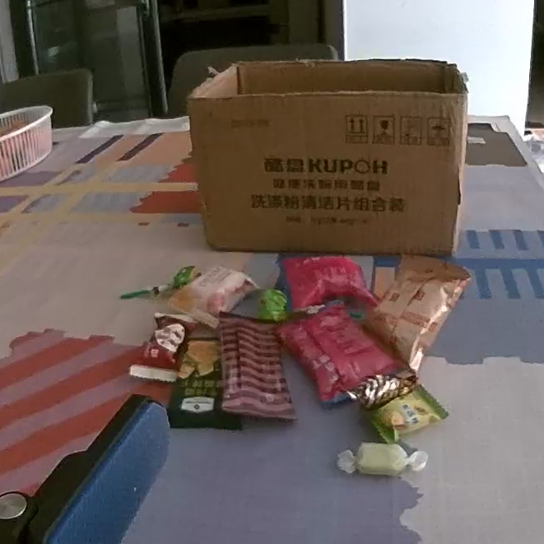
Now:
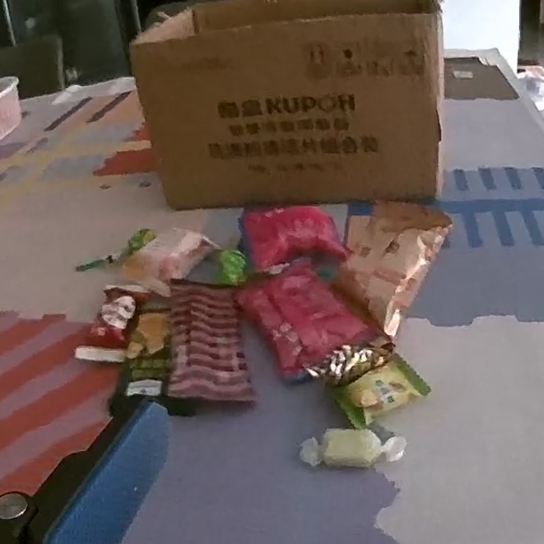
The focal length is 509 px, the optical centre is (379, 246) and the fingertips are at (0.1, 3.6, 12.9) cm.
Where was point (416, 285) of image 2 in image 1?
[437, 328]
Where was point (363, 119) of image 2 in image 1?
[393, 182]
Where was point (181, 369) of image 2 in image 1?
[232, 389]
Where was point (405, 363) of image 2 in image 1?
[427, 392]
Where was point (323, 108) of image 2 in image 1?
[359, 170]
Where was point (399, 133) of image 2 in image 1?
[424, 197]
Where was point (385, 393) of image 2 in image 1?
[410, 415]
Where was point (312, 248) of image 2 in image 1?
[344, 293]
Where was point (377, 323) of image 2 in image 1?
[402, 358]
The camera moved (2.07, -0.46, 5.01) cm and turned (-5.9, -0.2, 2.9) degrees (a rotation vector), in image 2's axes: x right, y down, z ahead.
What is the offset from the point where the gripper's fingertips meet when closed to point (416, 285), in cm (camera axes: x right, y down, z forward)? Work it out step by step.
In image 1: (437, 328)
Lens distortion: small
Corrected for the turn = (437, 328) rotated by (5.9, 0.2, -2.9) degrees = (441, 272)
Disparity in x = 441 - 416 = 25 px
Pixels from centre = 441 - 379 = 62 px
Depth = (focal length * move right - pixels from centre * move ahead) / disparity = (509 * 2.07 - 62 * 5.01) / 25 = (1053.63 - 310.62) / 25 = 743.01 / 25 = 29.7 cm
Right of the camera = (x - centre x) * depth / focal length = (416 - 379) * 29.7 / 509 = 2.2 cm
Down from the camera = (y - centre y) * depth / focal length = (285 - 246) * 29.7 / 509 = 2.3 cm
From the fingertips = (right, down, depth) - fingertips = (2.2, 2.3, 29.7) - (0.1, 3.6, 12.9) = (2.1, -1.3, 16.8) cm
Between the fingers? no
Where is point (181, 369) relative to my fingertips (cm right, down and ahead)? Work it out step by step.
In image 1: (232, 389)
Lens distortion: too large to triangulate
Estimated depth: about 24.6 cm
Right of the camera: about -10.3 cm
Down from the camera: about 6.4 cm
From the fingertips = (right, down, depth) - fingertips = (-10.3, 6.4, 24.6) - (0.1, 3.6, 12.9) = (-10.4, 2.8, 11.7) cm
Between the fingers? no
